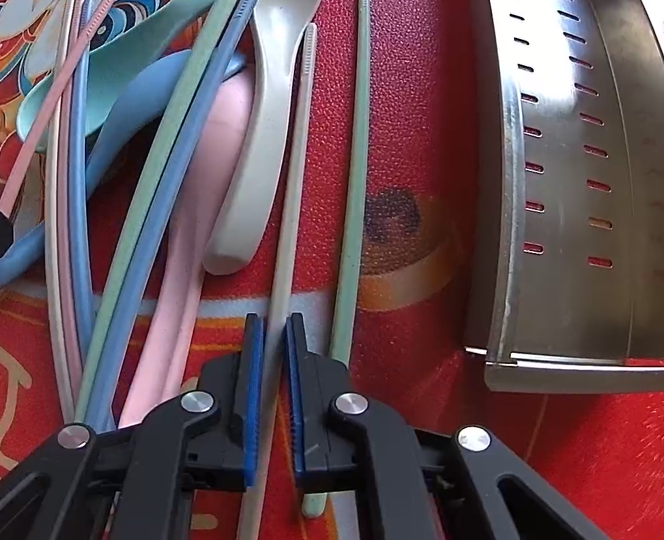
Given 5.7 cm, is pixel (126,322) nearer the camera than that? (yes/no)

No.

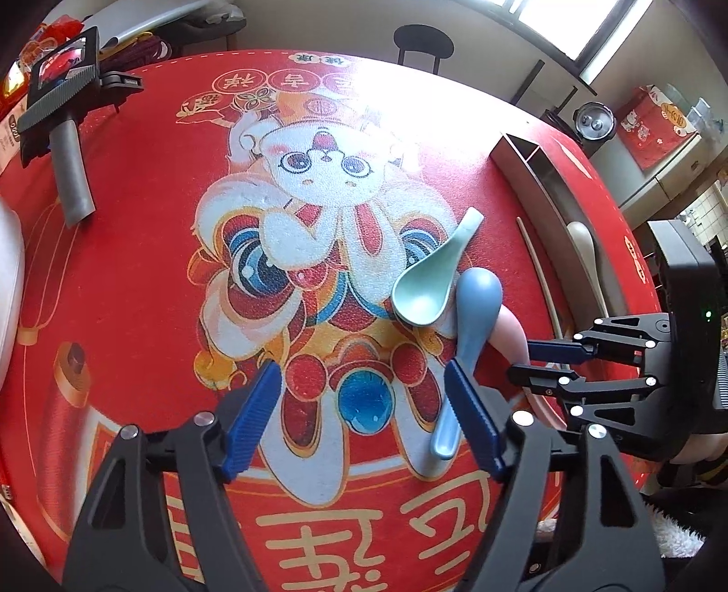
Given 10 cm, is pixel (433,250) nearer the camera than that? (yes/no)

No.

